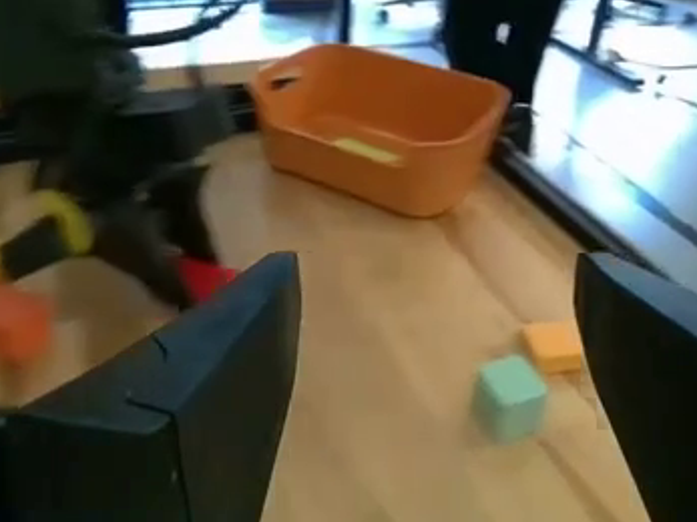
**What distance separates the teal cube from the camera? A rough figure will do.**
35 centimeters

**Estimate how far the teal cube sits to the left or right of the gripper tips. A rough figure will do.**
right by 6 centimeters

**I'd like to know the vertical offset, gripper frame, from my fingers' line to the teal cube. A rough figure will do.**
down by 18 centimeters

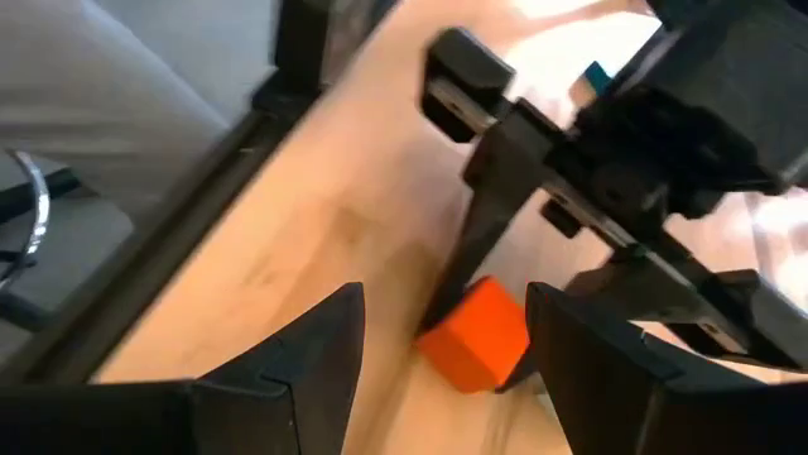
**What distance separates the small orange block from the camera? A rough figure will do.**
15 centimeters

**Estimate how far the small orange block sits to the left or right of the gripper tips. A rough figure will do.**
right by 1 centimeter

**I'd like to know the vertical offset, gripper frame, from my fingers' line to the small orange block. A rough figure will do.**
down by 4 centimeters

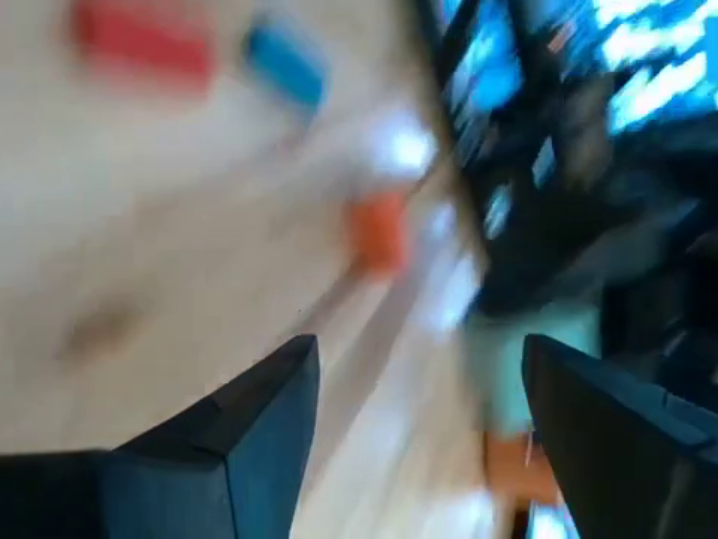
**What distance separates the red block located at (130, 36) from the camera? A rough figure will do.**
21 centimeters

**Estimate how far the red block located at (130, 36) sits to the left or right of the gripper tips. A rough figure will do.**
left by 12 centimeters

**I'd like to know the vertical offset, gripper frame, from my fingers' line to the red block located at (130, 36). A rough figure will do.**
up by 8 centimeters

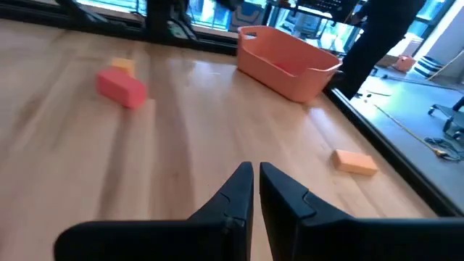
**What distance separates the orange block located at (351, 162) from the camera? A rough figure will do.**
33 centimeters

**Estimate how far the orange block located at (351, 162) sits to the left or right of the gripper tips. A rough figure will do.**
right by 15 centimeters

